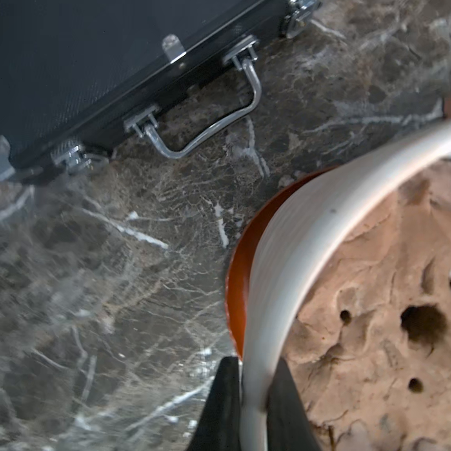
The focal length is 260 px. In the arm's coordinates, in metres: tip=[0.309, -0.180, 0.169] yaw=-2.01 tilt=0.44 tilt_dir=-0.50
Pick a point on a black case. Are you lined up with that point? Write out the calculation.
Black case: pixel (44, 66)
Going straight down, the gripper lands at: (253, 368)
Gap right in the picture ≈ -0.138 m
Gap up in the picture ≈ 0.145 m
Picture right, in the arm's axes = (cos(yaw), sin(yaw)) = (cos(-2.01), sin(-2.01)) = (-0.425, -0.905)
Picture up, in the arm's axes = (-sin(yaw), cos(yaw)) = (0.905, -0.425)
Move = gap right × picture right + gap up × picture up = -0.138 × (-0.425, -0.905) + 0.145 × (0.905, -0.425) = (0.190, 0.063) m
Goal = tip + move = (0.309, -0.180) + (0.190, 0.063) = (0.499, -0.117) m
Distance to move = √(0.190² + 0.063²) = 0.200 m
Lined up (within 0.02 m)? 0.200 ≥ 0.02, so no
